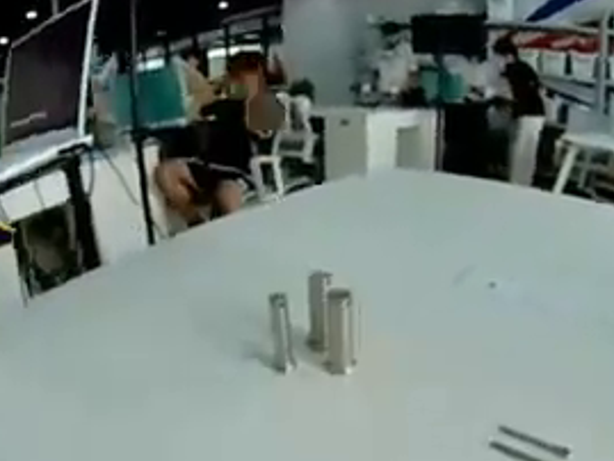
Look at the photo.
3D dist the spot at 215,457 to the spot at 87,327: 34.2 cm
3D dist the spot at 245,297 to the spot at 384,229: 40.1 cm
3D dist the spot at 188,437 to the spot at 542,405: 28.5 cm
